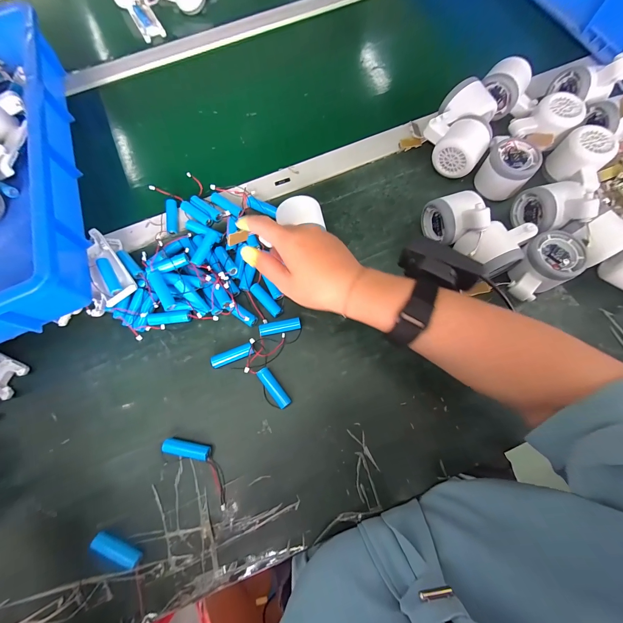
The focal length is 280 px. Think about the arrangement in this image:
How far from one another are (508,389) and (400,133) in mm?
381

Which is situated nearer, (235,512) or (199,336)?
(235,512)

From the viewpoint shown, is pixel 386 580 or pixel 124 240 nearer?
pixel 386 580

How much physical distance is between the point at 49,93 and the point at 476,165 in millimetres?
594

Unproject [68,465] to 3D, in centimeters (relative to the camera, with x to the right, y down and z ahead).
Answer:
(-27.3, 17.3, 31.4)

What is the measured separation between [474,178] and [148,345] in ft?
1.61

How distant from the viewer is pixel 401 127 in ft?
1.37

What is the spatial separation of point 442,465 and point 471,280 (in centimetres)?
19.8

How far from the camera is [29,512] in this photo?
30.6 centimetres

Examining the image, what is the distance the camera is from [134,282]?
0.35 meters

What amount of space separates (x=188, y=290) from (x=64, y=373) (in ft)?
0.60

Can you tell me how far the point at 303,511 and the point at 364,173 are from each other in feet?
1.44

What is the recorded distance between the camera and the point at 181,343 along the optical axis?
13.75 inches

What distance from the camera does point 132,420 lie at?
0.32 meters

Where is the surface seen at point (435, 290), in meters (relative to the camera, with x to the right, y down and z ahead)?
(0.107, -0.018, 0.241)

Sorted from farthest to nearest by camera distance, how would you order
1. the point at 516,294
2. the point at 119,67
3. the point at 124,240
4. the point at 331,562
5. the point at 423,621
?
the point at 119,67 > the point at 124,240 > the point at 516,294 > the point at 331,562 > the point at 423,621

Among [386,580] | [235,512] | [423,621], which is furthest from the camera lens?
[235,512]

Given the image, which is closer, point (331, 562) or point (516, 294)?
point (331, 562)

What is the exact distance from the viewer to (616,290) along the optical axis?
34.0 cm

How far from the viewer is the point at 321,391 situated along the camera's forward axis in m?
0.33

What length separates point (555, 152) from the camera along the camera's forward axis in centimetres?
37.9

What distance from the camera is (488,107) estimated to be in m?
0.37

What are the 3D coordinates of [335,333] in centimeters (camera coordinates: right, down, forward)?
(3.0, 2.8, 34.5)
